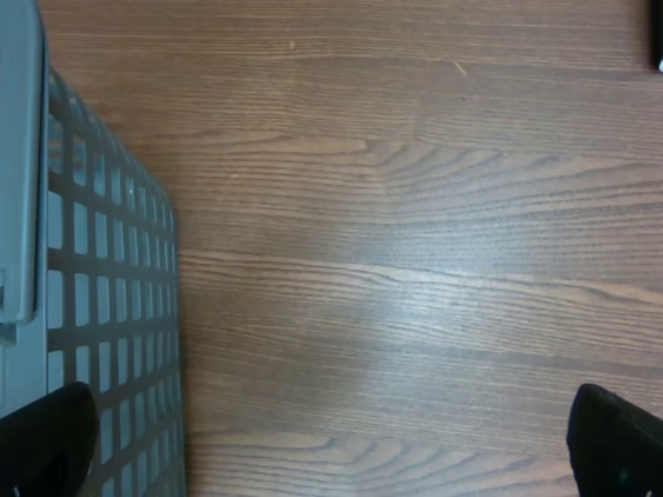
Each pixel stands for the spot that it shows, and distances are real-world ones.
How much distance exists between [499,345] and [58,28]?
1.837 ft

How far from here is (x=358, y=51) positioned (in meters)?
0.457

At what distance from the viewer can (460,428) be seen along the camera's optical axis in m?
0.409

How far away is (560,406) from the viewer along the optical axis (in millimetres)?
407

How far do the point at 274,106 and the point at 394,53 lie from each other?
0.134 m

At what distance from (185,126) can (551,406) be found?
443mm

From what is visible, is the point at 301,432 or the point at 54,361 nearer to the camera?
the point at 54,361

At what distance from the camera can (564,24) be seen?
451mm

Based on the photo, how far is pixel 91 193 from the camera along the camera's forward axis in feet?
0.816

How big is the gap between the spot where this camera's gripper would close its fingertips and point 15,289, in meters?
0.131

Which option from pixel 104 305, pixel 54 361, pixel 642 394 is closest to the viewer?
pixel 54 361

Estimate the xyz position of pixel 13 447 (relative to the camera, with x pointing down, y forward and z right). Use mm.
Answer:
(32, 70, -51)

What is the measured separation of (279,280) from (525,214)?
0.800ft

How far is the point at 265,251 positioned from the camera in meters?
0.436

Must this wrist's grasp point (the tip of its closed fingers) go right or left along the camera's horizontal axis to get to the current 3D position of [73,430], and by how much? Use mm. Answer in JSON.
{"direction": "left", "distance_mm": 48}

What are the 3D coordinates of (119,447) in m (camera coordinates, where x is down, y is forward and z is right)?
(0.116, 0.258, -0.124)

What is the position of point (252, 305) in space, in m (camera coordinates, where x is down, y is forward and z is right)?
(0.055, 0.431, -0.077)

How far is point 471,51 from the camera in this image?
452 millimetres

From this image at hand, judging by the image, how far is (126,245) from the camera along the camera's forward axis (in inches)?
11.71

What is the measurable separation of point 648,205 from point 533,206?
4.24 inches

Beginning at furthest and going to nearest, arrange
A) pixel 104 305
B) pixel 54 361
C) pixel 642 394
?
pixel 642 394 → pixel 104 305 → pixel 54 361

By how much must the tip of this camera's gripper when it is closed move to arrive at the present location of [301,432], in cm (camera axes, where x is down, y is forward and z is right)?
(13.7, 32.0, -2.6)

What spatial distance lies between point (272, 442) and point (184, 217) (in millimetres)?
232

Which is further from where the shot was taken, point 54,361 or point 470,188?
point 470,188

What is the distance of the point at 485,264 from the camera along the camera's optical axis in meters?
0.426

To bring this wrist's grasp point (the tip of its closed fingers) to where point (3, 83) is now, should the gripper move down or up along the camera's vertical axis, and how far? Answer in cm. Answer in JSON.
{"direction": "up", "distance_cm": 9.7}
